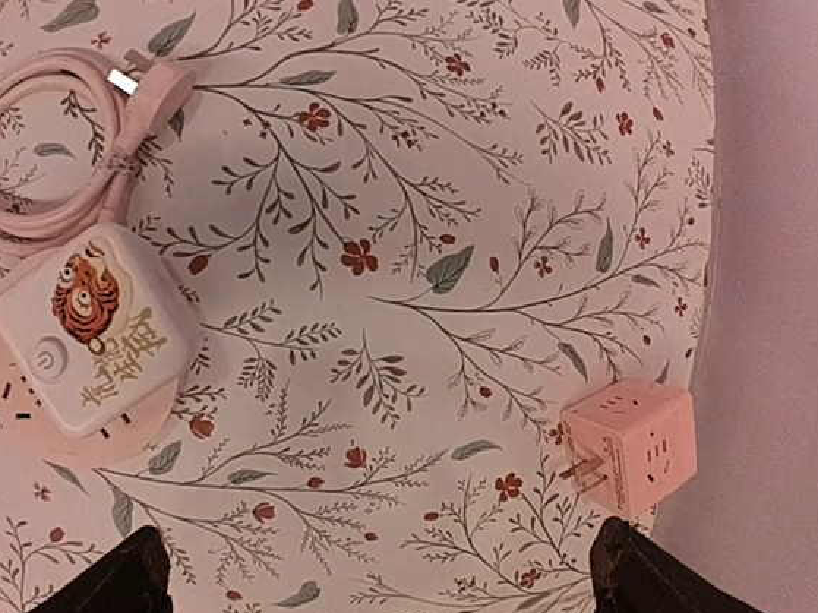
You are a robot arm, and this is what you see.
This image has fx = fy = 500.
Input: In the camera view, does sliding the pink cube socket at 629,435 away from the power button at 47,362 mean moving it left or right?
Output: Right.
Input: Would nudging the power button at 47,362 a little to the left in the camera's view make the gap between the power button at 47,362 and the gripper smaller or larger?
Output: Larger.
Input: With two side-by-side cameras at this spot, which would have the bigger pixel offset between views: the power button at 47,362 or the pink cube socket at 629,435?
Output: The power button.
